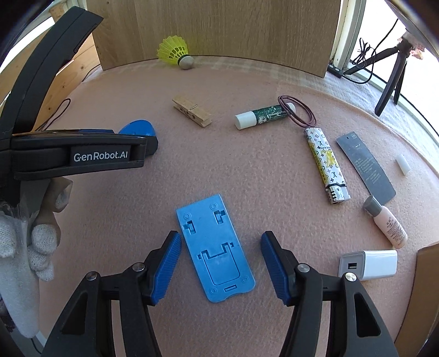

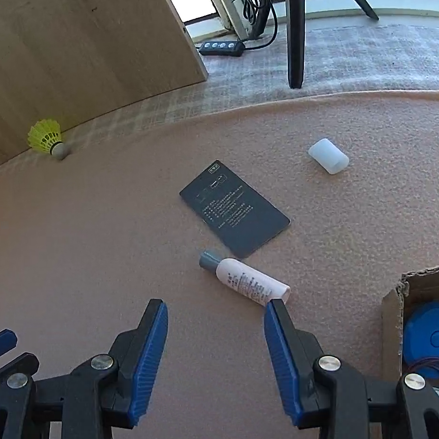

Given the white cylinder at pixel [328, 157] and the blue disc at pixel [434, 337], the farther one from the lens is the white cylinder.
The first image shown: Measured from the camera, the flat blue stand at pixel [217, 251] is 118 millimeters away.
